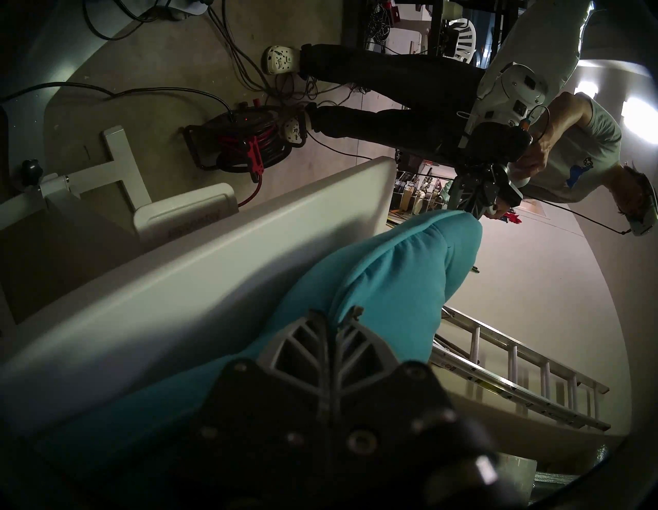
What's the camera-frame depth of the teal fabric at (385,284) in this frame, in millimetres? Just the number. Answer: 152
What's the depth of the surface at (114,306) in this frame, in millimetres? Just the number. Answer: 76
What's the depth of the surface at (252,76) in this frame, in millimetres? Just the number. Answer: 979
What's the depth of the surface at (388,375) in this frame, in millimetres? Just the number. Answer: 74
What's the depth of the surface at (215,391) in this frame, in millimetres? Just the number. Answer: 66
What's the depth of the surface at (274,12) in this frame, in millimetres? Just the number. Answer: 934
